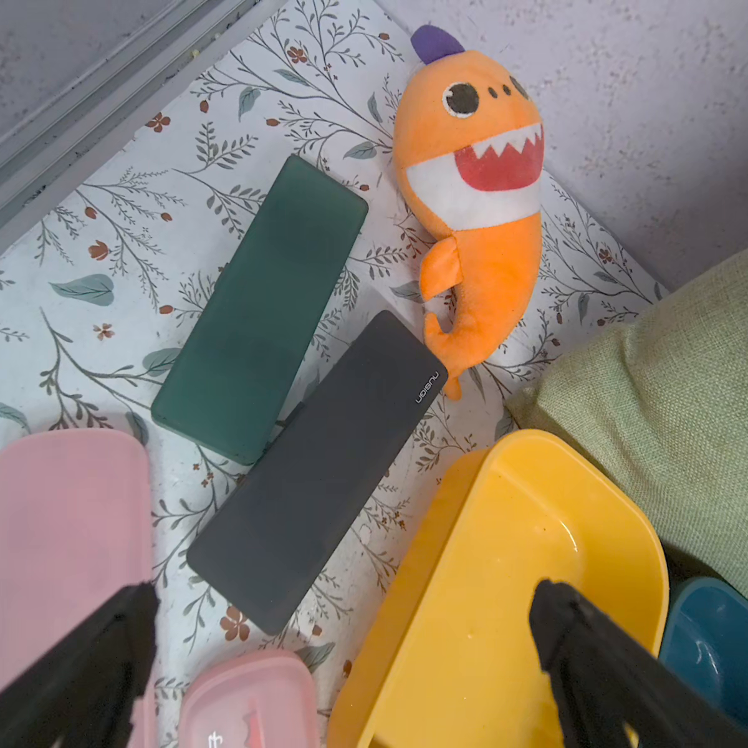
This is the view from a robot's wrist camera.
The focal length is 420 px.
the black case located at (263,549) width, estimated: 3 in
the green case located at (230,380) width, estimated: 3 in
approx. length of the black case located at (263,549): 7 in
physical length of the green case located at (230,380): 7 in
